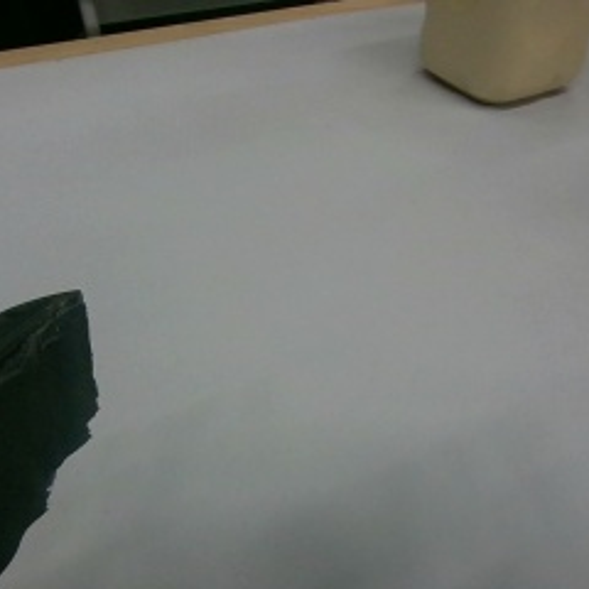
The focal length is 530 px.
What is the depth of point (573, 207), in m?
0.248
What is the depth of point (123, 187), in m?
0.257
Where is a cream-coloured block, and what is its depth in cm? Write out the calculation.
Pixel: (504, 45)
Endpoints: (423, 51), (585, 51)
Apparent size = 585 - 423 = 162 px
Physical size ≈ 9.5 cm
Depth = focal length * physical size / apparent size = 530 * 9.5 / 162 = 31.1 cm
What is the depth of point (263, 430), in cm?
16.3
